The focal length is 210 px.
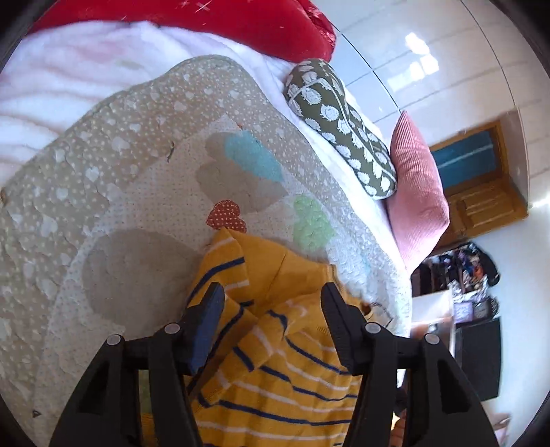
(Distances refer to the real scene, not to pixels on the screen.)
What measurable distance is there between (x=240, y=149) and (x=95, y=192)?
17.7cm

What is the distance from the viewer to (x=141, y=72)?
6.51 inches

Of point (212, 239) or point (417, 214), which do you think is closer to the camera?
point (212, 239)

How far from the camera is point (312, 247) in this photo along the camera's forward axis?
0.990 feet

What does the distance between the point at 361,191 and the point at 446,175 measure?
9.913 ft

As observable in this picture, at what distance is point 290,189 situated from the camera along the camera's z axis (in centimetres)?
29.7

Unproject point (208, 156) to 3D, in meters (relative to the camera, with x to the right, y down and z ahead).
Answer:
(-0.071, -0.083, 0.215)

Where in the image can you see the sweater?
(275, 371)

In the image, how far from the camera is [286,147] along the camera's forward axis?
30.7cm

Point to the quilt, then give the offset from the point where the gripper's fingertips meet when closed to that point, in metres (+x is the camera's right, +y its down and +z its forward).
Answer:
(137, 213), offset (-0.113, -0.049, 0.019)

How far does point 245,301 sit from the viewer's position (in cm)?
18.4

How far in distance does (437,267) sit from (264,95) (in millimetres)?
2369

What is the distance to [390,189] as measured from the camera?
519 millimetres

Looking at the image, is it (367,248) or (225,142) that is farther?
(367,248)

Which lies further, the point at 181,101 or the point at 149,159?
the point at 181,101

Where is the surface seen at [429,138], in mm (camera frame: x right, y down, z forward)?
(1490, -884, 1466)

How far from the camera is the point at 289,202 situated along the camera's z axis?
0.290 metres

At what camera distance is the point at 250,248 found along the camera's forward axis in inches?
8.03

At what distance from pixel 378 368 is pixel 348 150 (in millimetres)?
473
